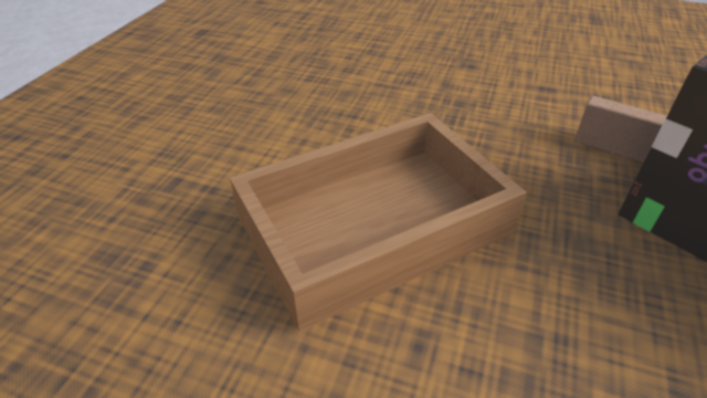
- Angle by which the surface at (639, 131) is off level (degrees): 90
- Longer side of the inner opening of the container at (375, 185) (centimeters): 11.9
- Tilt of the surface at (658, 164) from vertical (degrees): 0
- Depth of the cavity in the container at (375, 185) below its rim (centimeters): 2.4
